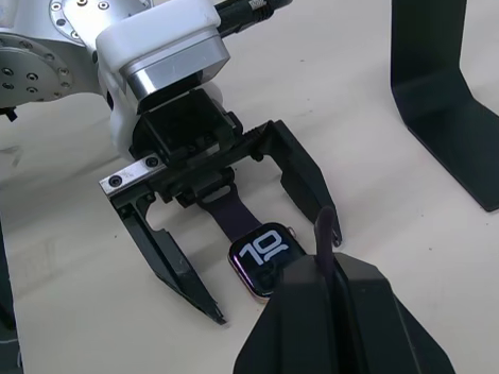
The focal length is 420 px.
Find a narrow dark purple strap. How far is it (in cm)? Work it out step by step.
Pixel: (234, 218)
Opposite edges: (217, 222), (243, 204)
Span in the image = sqrt((243 - 217)**2 + (222 - 204)**2) = 32 px
Real span ~ 1.9 cm
Depth = focal length * real span / span in the image = 420 * 1.9 / 32 = 24.9 cm
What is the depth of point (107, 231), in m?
0.260
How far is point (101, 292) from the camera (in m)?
0.225
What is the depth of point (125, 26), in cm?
14.6
